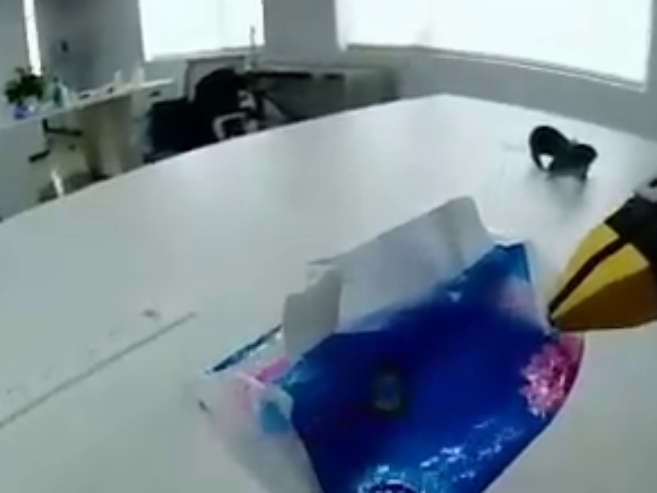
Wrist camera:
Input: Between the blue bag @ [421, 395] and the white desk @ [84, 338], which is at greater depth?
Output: white desk
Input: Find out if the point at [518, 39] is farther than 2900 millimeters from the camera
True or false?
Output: False.
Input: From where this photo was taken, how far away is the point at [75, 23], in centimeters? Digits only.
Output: 467.5
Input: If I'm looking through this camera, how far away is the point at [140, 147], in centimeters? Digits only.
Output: 267.5
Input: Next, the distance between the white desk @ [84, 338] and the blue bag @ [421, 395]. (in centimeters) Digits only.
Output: 40.5
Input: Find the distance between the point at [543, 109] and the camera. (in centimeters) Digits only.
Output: 200.7
